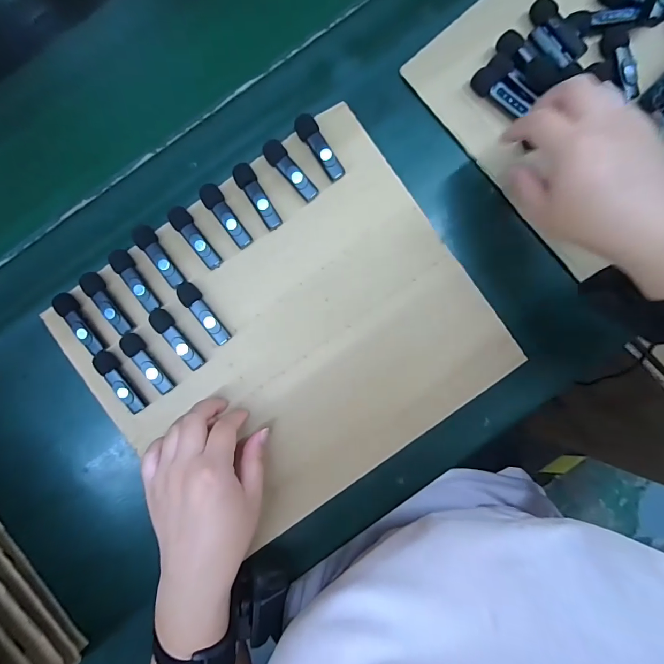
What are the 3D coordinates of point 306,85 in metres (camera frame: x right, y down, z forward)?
(-0.027, -0.236, 0.359)

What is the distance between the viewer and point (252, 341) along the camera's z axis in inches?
13.78

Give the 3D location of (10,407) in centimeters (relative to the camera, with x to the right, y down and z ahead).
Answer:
(-32.4, 7.6, 34.8)

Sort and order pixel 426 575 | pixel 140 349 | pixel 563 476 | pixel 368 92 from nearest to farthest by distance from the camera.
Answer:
pixel 426 575, pixel 140 349, pixel 368 92, pixel 563 476

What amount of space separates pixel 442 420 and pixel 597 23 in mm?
384

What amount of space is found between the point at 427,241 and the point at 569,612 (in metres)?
0.280

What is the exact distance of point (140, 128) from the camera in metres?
0.348

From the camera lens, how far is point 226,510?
0.268 meters

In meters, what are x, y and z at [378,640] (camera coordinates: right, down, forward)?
(0.028, 0.194, 0.240)

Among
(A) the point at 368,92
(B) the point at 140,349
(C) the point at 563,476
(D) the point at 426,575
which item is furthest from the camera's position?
(C) the point at 563,476

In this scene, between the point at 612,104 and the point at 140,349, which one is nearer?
the point at 612,104

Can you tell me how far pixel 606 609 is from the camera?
0.203 m

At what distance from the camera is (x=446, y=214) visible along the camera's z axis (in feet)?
1.245

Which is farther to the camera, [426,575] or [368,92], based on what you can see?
[368,92]

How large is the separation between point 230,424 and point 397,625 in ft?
0.587

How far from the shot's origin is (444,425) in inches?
14.28

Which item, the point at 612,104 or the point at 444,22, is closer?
the point at 612,104

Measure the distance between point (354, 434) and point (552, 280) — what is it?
0.236 m

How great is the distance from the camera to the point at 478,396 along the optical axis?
365mm

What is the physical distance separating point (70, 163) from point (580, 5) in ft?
1.652

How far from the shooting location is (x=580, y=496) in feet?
3.627

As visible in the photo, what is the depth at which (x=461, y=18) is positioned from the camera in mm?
362

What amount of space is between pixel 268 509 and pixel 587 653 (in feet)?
0.772
